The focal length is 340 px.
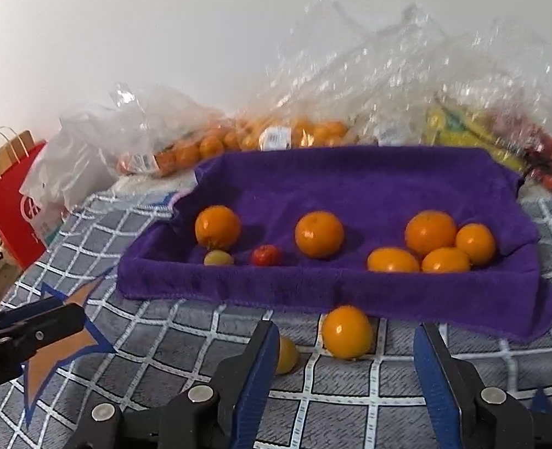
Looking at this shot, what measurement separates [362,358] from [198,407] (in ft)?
0.516

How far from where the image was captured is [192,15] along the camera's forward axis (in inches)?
19.11

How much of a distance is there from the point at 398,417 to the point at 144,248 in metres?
0.253

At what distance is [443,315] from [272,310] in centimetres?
12.5

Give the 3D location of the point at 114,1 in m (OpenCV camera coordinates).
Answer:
(-0.337, -0.424, 0.496)

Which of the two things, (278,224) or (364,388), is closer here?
(364,388)

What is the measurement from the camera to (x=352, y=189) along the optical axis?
365 mm

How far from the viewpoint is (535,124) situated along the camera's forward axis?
0.967 ft

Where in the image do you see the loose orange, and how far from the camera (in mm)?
(346, 331), 197 mm

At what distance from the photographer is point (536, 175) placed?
30.0cm

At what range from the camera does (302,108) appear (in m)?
0.455

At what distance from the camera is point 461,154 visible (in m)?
0.328

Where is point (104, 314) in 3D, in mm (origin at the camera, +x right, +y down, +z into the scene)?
(-164, 79, 280)

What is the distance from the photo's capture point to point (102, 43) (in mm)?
558

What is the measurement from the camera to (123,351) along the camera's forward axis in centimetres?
25.0

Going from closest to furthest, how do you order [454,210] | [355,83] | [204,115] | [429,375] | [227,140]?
[429,375]
[454,210]
[355,83]
[204,115]
[227,140]

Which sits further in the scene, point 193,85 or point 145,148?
point 193,85

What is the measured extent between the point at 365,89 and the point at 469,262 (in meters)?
0.293

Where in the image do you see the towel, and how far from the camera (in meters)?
(339, 293), 0.226 meters
